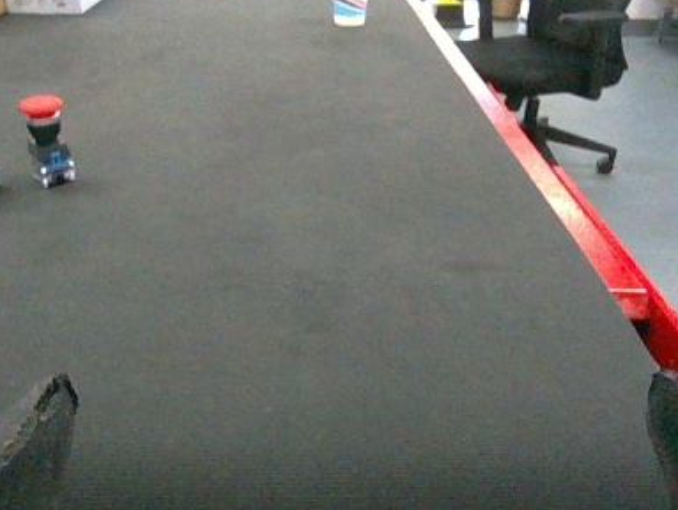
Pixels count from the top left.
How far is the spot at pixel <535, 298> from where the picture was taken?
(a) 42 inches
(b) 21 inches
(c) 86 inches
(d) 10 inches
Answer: (b) 21 inches
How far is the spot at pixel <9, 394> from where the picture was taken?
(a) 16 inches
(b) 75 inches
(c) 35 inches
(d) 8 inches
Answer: (a) 16 inches
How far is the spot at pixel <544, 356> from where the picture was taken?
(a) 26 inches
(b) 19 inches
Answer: (b) 19 inches
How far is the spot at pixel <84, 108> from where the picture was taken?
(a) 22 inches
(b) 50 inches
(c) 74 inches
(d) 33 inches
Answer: (d) 33 inches
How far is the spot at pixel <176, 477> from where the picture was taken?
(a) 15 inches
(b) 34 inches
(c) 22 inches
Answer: (a) 15 inches
